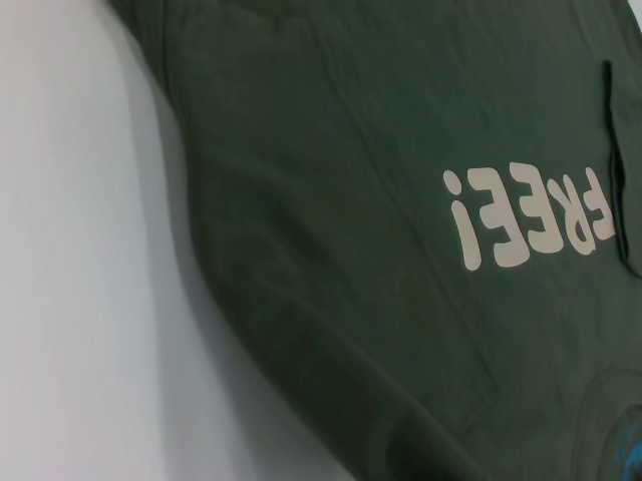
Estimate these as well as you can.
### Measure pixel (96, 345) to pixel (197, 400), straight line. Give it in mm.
Looks like 35 mm.

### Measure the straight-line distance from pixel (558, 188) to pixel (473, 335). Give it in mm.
Roughly 141 mm in a straight line.

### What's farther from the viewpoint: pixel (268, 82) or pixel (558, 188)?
I'd go with pixel (558, 188).

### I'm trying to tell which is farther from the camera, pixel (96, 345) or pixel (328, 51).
Pixel (328, 51) is the more distant one.

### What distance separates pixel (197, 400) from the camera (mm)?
Maybe 185 mm.

